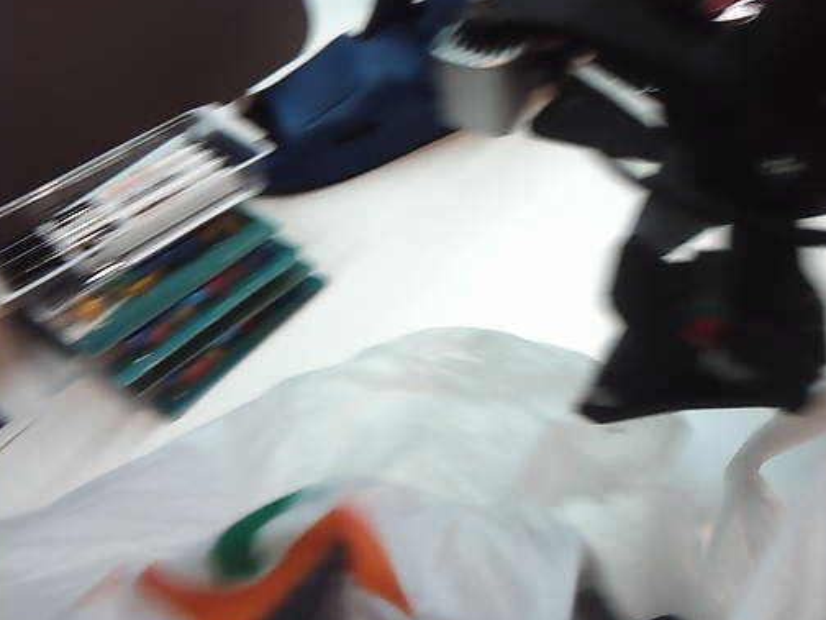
Query: Check whether the bag near (479, 469) sits less than 17 inches away from the jaw tips. Answer yes or no.
Result: Yes.
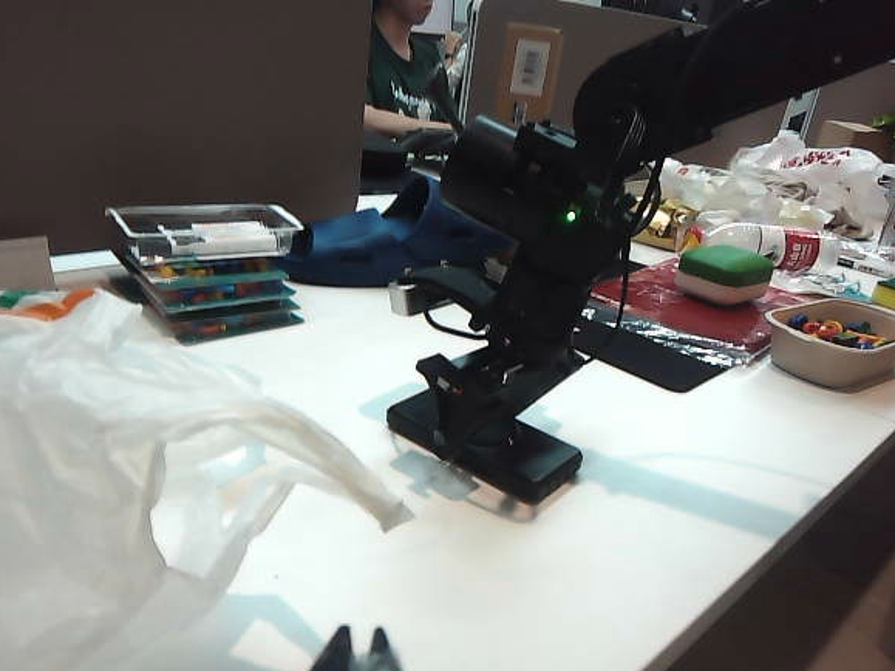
Query: Check whether the bag near (61, 464) sits less than 4.1 inches away from the jaw tips. Answer yes or no.
Result: No.
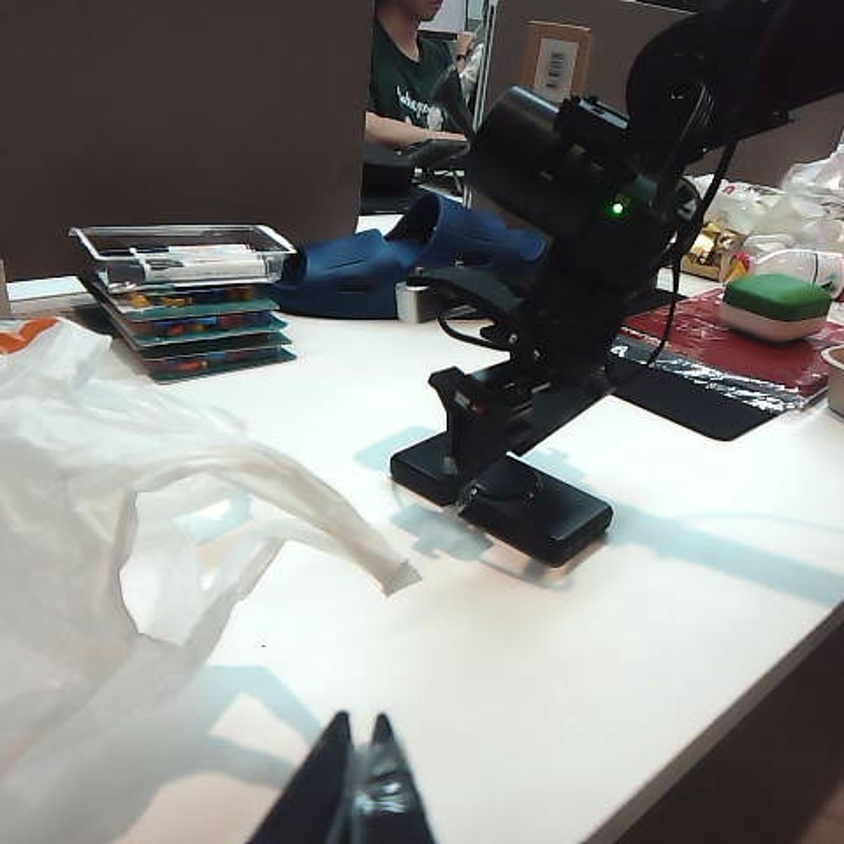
Query: Check whether the power bank near (509, 498) sits less than 30 inches away from the jaw tips. Answer yes or no.
Result: Yes.
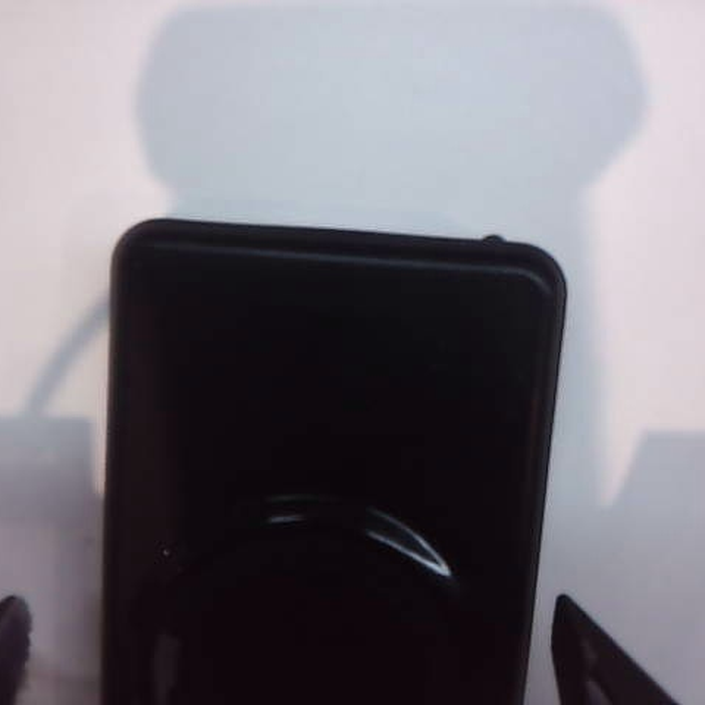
Query: Check whether the power bank sits less than 2 inches away from the jaw tips. Answer yes or no.
Result: Yes.
